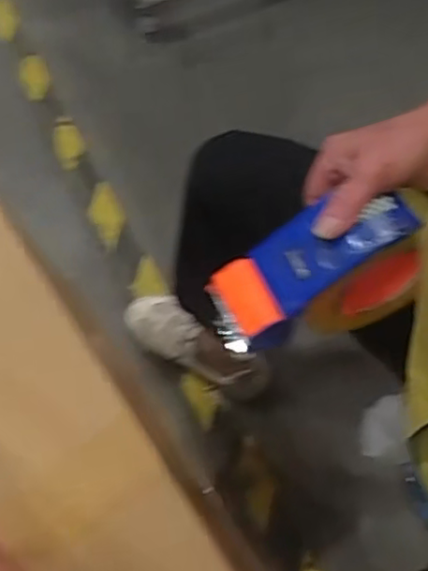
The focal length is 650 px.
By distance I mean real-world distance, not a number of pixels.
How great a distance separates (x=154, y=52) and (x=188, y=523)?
3.257 ft

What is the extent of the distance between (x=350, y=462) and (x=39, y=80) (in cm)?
82.0

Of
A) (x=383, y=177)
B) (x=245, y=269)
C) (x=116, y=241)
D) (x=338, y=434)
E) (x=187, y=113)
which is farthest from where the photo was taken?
(x=187, y=113)

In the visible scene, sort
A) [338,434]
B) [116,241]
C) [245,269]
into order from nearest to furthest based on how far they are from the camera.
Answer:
[245,269] → [338,434] → [116,241]

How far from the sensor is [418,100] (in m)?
1.20

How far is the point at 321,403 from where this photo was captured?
2.951 ft

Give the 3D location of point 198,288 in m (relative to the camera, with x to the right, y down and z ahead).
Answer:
(-0.019, 0.003, 0.784)

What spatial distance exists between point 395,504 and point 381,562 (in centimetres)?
7.1

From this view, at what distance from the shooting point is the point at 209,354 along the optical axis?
0.89m

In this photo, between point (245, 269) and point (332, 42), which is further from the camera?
point (332, 42)

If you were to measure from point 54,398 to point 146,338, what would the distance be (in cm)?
54.7

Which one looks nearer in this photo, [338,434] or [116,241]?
[338,434]

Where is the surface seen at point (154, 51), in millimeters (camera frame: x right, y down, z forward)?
(-111, -433, 1188)

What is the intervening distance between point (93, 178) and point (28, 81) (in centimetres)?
22.2

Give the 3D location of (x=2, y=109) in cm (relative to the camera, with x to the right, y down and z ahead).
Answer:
(-39.1, -32.6, 121.3)

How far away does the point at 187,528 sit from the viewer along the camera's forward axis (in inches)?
14.64

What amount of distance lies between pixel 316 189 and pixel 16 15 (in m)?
1.07

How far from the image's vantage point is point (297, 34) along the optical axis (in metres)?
1.19

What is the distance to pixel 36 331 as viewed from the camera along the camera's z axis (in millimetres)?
425

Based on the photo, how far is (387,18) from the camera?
1.17 meters

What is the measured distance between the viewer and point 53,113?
1199mm

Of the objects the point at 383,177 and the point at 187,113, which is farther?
the point at 187,113

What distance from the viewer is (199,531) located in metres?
0.37
